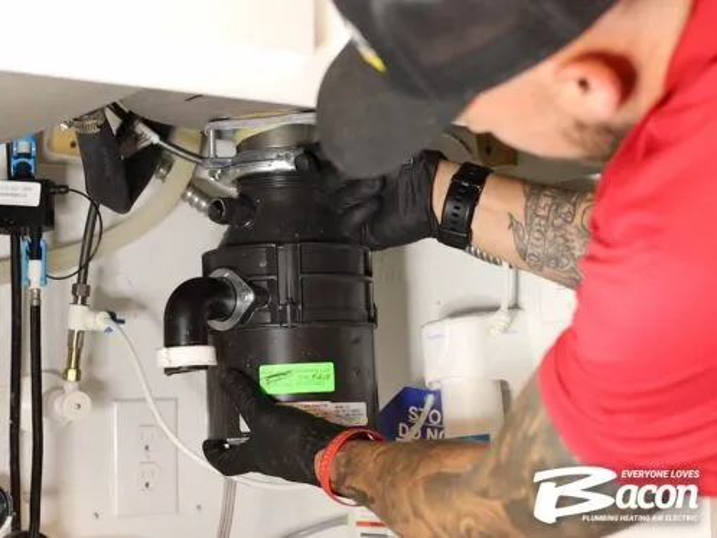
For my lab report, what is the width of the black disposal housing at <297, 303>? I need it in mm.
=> 158 millimetres
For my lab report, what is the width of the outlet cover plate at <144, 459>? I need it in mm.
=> 65 millimetres
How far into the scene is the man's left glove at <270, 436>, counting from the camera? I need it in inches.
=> 57.6 inches
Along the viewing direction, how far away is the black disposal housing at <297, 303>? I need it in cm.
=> 149.2 centimetres
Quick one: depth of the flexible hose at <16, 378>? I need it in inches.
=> 60.5 inches
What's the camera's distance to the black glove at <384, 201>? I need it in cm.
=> 154.8 centimetres
